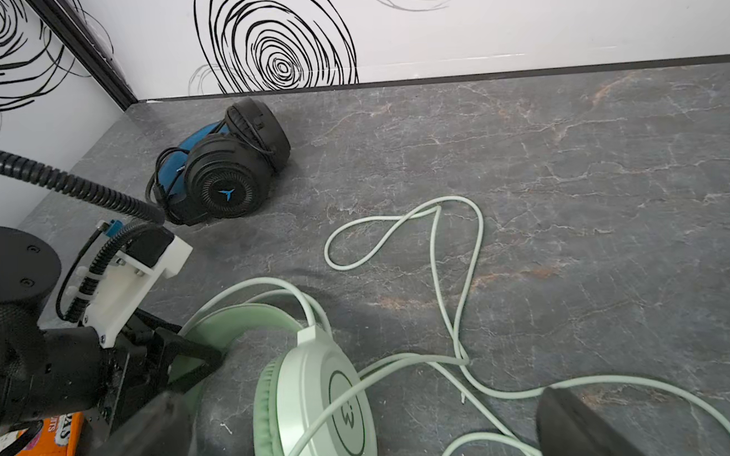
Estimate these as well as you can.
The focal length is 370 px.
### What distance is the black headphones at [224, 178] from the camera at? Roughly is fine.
Estimated at 0.43 meters.

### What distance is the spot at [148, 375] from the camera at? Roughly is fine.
Estimated at 0.30 meters.

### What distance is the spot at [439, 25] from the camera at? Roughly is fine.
Estimated at 0.51 meters.

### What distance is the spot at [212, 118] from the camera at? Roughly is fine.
Estimated at 0.66 meters.

